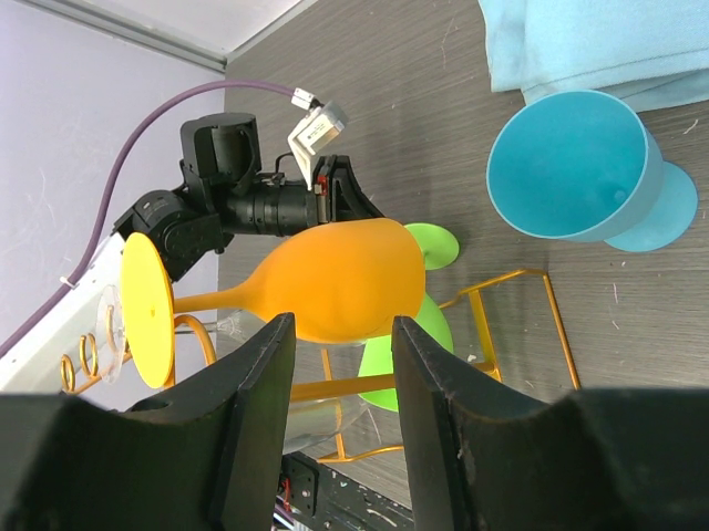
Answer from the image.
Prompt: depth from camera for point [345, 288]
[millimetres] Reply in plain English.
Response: Point [345, 288] sits about 255 millimetres away.

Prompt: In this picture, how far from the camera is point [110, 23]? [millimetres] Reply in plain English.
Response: That's 780 millimetres.

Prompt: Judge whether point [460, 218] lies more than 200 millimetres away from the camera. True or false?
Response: true

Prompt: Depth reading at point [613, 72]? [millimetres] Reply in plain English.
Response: I'd estimate 322 millimetres.

